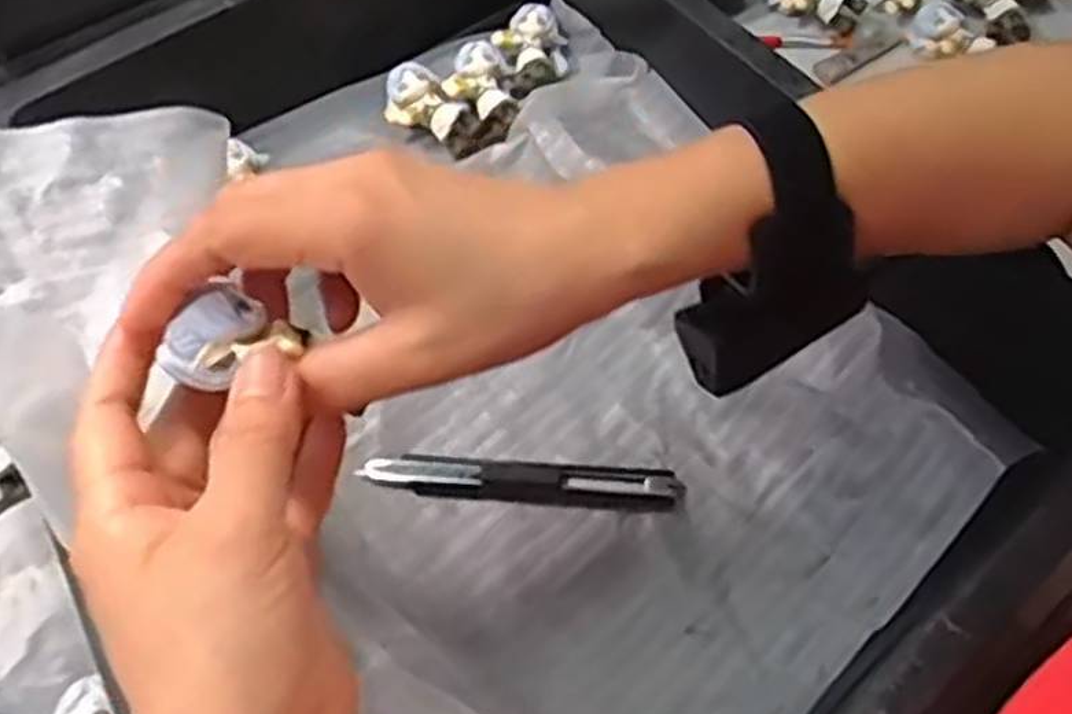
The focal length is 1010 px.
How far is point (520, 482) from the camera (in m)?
0.45
